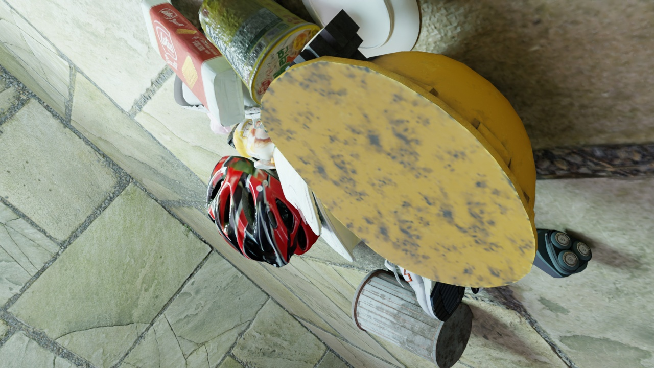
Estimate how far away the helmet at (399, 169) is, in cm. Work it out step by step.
Edges: (273, 141), (530, 141)
Physical size ≈ 22.5 cm
Apparent size = 530 − 273 = 257 px
Focal length ≈ 470 px
Depth = focal length × physical size / apparent size = 470 × 22.5 / 257 = 41.1 cm
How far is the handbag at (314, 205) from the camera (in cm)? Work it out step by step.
Edges: (273, 158), (354, 248)
Physical size ≈ 15.8 cm
Apparent size = √((354 − 273)² + (248 − 158)²) = 121 px
Depth = focal length × physical size / apparent size = 470 × 15.8 / 121 = 61.4 cm
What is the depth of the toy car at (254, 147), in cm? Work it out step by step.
Edges: (256, 120), (256, 168)
Physical size ≈ 8.2 cm
Apparent size = 168 − 120 = 48 px
Depth = focal length × physical size / apparent size = 470 × 8.2 / 48 = 80.3 cm
